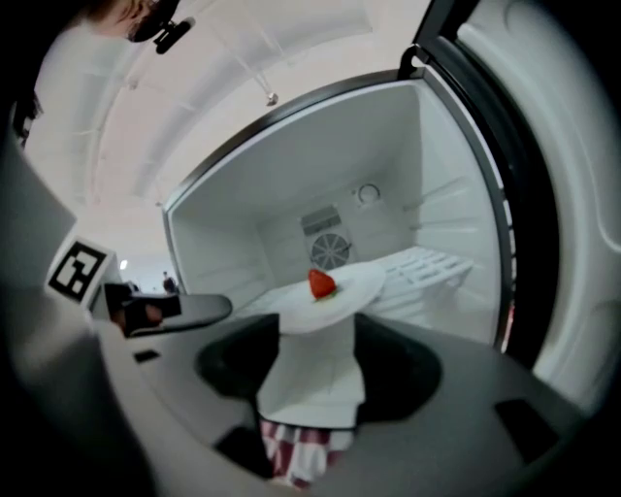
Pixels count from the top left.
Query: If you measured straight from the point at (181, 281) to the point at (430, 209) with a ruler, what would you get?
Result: 37.3 centimeters
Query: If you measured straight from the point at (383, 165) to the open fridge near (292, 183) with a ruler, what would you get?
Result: 17.4 centimeters
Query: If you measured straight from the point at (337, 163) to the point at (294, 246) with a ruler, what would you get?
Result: 20.2 centimeters
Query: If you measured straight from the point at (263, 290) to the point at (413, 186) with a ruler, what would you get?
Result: 35.7 centimeters
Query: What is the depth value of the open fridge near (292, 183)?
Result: 22.8 centimeters
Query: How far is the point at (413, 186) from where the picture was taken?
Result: 18.7 centimeters
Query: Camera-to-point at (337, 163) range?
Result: 20.5 centimeters
